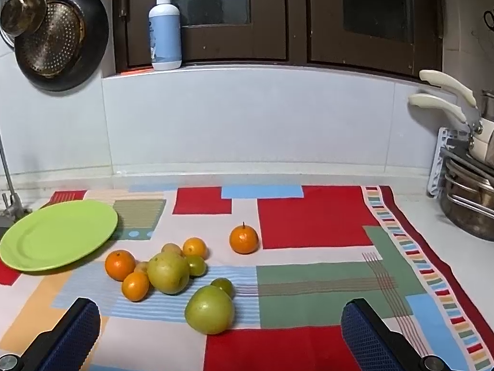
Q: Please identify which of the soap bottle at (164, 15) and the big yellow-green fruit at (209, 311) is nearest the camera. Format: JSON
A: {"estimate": "big yellow-green fruit"}
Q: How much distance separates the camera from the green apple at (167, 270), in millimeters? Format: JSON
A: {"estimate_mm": 325}
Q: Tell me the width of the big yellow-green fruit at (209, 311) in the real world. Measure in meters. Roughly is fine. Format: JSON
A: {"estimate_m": 0.05}
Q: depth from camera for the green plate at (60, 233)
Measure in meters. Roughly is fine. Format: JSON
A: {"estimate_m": 0.46}
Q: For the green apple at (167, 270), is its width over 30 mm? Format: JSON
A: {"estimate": true}
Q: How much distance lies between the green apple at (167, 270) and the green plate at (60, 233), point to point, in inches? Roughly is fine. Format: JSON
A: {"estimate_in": 10}
